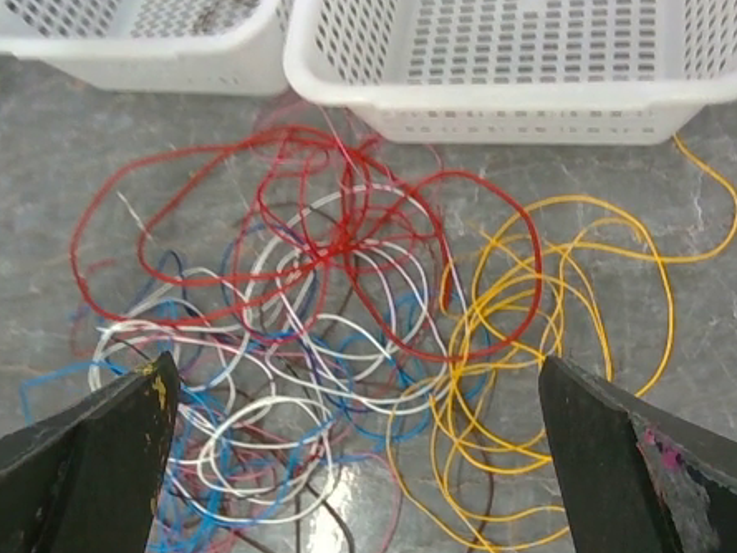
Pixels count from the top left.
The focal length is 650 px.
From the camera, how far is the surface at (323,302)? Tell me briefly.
43.7 cm.
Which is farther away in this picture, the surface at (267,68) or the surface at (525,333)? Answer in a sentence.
That's the surface at (267,68).
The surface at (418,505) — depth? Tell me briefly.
Approximately 37.1 cm.
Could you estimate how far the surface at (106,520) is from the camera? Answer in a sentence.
I'd say 10.7 cm.
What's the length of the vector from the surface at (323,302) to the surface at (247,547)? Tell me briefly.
Approximately 16.1 cm.
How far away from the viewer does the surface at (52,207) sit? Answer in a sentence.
The depth is 53.4 cm.
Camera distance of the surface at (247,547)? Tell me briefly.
About 38.9 cm.
